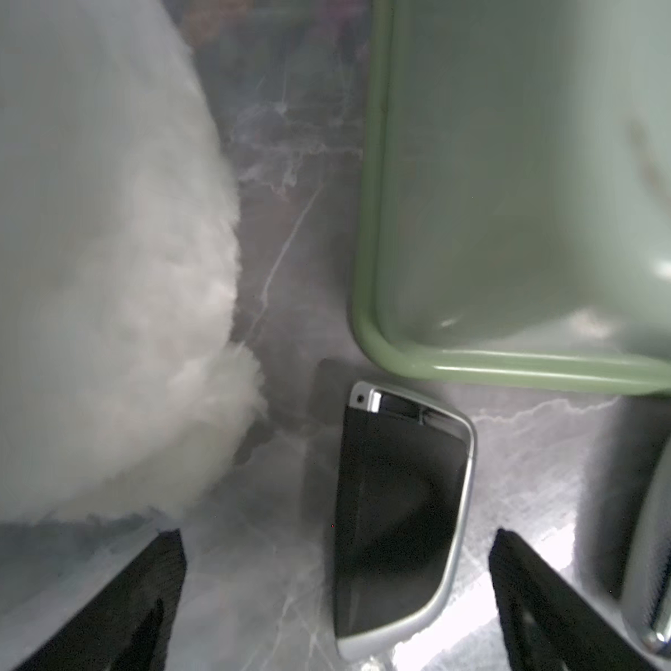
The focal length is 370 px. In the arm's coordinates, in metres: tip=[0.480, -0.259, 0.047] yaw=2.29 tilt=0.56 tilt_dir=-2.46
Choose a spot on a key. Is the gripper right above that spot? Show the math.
Key: at (398, 523)
Spot straight below the gripper: (344, 527)
Gap right in the image ≈ 0.016 m
Gap up in the image ≈ 0.002 m
Image right, in the arm's axes = (cos(yaw), sin(yaw)) = (cos(2.29), sin(2.29)) = (-0.659, 0.752)
Image up, in the arm's axes = (-sin(yaw), cos(yaw)) = (-0.752, -0.659)
Move = gap right · image right + gap up · image up = 0.016 · (-0.659, 0.752) + 0.002 · (-0.752, -0.659) = (-0.012, 0.011) m
Goal = tip + move = (0.480, -0.259) + (-0.012, 0.011) = (0.468, -0.248) m
Length of the move = √((-0.012)² + 0.011²) = 0.016 m
Lined up (within 0.02 m)? 0.016 < 0.02, so yes
